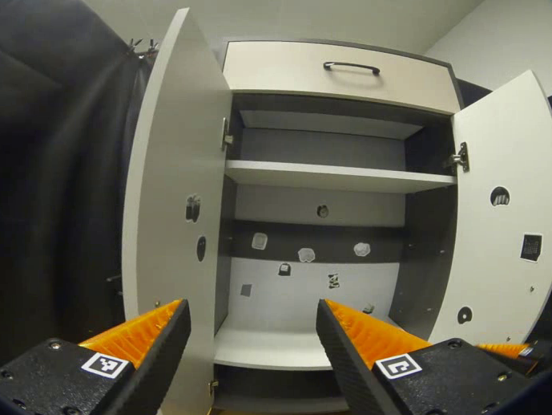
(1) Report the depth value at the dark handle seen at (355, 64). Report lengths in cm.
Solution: 39.2 centimetres
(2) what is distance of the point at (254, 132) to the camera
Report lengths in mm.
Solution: 610 millimetres
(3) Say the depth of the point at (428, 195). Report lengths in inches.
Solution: 19.5 inches
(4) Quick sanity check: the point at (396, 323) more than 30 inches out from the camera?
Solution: no
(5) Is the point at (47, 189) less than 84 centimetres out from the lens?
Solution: yes
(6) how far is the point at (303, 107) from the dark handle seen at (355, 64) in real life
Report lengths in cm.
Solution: 14.4 centimetres
